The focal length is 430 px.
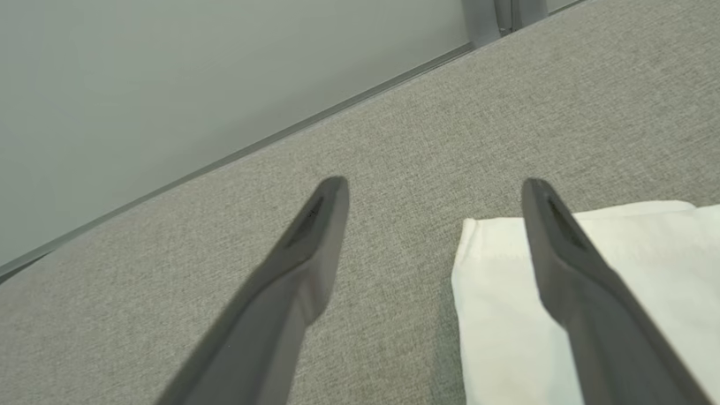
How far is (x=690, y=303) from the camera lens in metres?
0.151

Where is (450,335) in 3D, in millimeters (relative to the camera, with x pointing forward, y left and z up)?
(183, -38, -56)

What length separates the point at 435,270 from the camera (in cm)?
19.6

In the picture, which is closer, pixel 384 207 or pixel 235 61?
pixel 384 207

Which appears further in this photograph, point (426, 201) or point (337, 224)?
point (426, 201)

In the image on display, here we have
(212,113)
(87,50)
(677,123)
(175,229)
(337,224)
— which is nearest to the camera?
(337,224)

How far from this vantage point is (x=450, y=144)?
22.4 cm

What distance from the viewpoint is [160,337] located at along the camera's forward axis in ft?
0.778

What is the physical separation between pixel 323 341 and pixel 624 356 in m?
0.156

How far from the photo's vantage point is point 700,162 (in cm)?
17.1

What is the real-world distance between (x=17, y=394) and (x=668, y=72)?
0.385 metres

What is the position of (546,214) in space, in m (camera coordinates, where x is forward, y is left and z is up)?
(0.086, -0.039, -0.003)

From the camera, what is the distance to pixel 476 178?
20.8 cm

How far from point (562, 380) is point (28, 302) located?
0.307 meters

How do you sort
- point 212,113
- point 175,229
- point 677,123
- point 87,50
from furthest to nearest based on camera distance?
1. point 212,113
2. point 87,50
3. point 175,229
4. point 677,123

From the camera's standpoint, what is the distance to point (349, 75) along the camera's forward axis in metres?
0.590

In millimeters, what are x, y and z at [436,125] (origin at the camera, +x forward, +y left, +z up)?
(233, -43, 43)

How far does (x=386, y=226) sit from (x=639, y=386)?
0.526 feet

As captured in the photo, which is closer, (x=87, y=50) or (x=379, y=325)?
(x=379, y=325)

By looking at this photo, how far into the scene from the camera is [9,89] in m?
0.487

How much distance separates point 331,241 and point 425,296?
113 mm

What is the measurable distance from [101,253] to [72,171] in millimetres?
402

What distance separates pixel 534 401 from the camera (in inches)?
6.36
